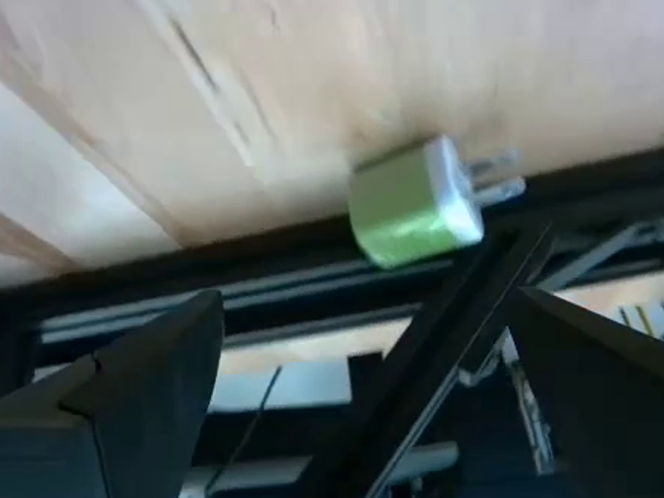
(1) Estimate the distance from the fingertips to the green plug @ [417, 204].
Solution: roughly 4.9 cm
